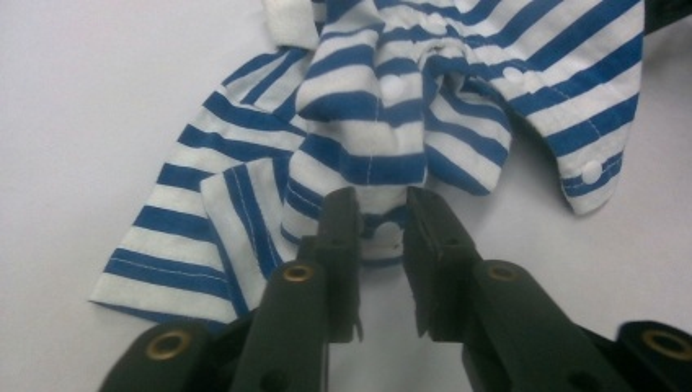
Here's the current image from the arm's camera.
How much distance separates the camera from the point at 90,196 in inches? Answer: 5.6
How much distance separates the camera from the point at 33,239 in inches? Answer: 5.3
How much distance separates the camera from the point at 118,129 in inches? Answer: 6.3
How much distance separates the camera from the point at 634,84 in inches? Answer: 5.3
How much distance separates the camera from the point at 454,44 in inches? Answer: 4.7
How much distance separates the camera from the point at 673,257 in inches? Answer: 5.3
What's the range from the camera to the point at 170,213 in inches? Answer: 5.5
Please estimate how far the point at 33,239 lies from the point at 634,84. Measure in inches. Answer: 9.3
